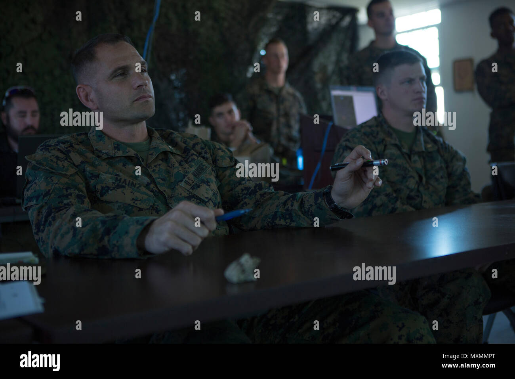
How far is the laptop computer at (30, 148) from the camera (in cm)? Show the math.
Opposite edges: (58, 135), (17, 198)
Actual span ≈ 31.7 cm
Span in pixels = √((58 - 17)² + (198 - 135)²) = 75 px
Focal length ≈ 530 px
Depth = focal length · actual span / span in pixels = 530 · 31.7 / 75 = 224.0 cm
